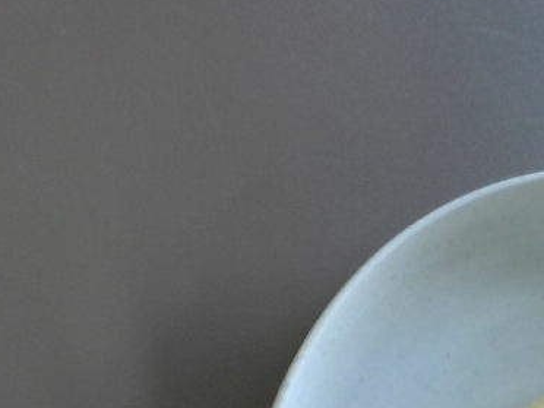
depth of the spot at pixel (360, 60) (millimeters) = 197
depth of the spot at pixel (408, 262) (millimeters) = 182
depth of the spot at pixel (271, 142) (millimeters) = 187
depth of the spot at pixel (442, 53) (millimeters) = 202
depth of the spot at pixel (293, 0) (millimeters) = 197
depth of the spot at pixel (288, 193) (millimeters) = 184
